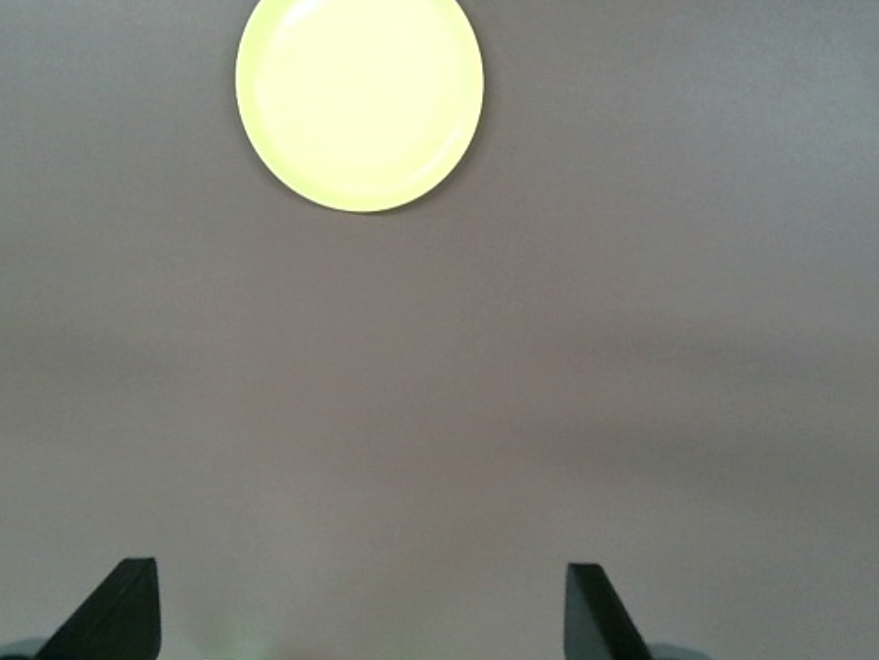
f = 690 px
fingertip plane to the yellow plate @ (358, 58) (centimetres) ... 38.7
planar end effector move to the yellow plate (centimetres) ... left: 2.9 and up: 22.1
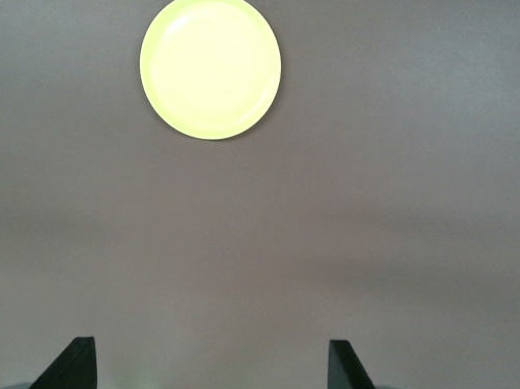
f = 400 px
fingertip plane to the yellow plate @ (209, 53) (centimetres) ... 39.0
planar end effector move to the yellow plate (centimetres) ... left: 2.9 and up: 21.9
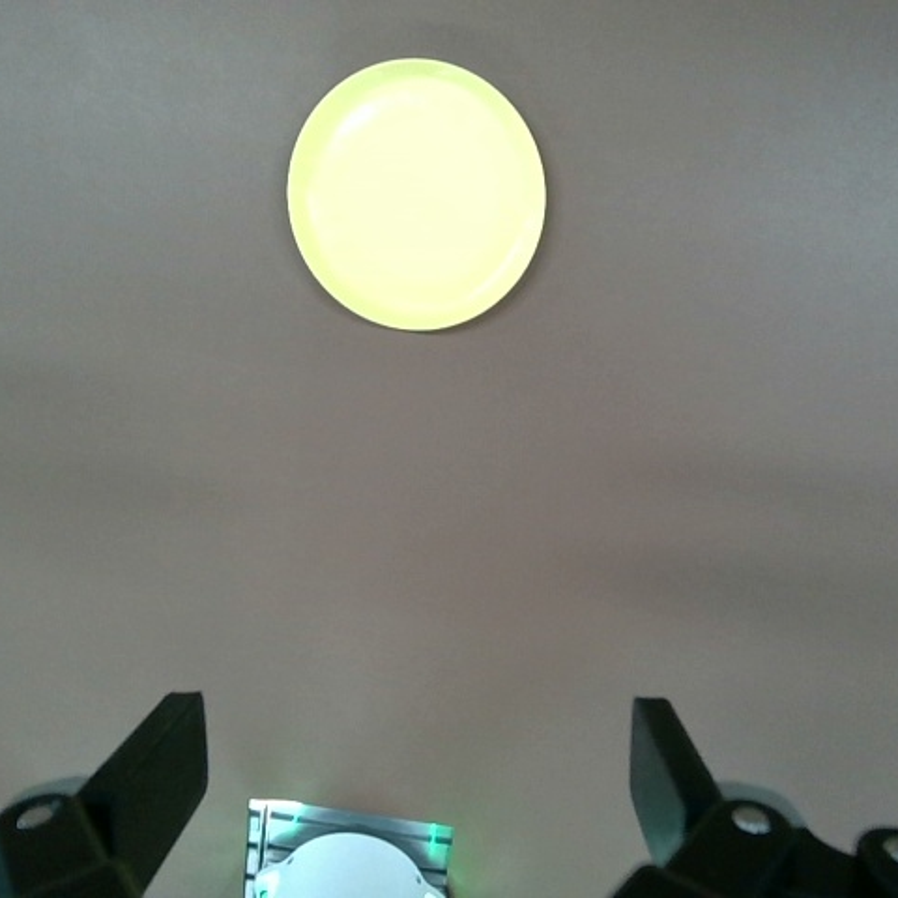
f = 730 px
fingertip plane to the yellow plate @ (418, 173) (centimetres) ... 39.0
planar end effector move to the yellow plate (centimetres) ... left: 2.6 and up: 21.9
